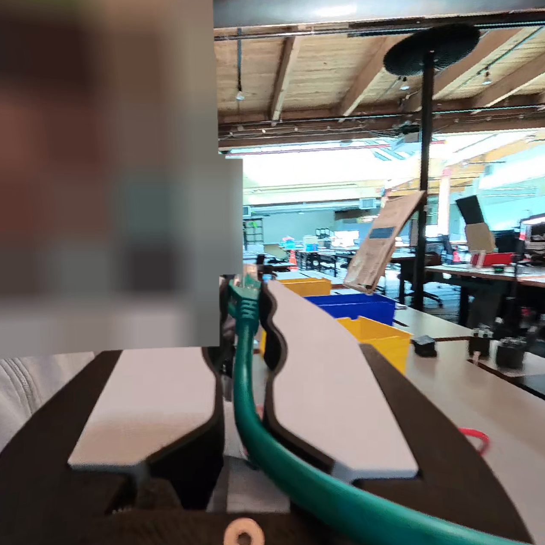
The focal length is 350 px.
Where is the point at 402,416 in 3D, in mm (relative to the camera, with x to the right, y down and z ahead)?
(28, 32, 75)

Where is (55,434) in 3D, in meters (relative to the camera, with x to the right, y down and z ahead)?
(-0.044, 0.033, 0.063)

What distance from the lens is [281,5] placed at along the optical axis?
2315mm

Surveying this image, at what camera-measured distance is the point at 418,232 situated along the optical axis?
1.912m

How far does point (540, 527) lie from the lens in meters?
0.368

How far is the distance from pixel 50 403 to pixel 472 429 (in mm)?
651

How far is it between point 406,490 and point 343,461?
0.037ft

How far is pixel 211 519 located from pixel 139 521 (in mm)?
11

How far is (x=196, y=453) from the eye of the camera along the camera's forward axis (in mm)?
65

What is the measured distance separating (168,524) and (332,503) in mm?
25

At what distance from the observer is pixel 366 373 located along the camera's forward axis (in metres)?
0.086

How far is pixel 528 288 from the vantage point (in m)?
2.422

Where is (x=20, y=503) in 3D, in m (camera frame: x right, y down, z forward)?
(-0.042, 0.039, 0.051)

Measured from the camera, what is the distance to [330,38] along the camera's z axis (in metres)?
4.513

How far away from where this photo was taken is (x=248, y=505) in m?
0.398

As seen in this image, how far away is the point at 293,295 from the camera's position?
11.7cm
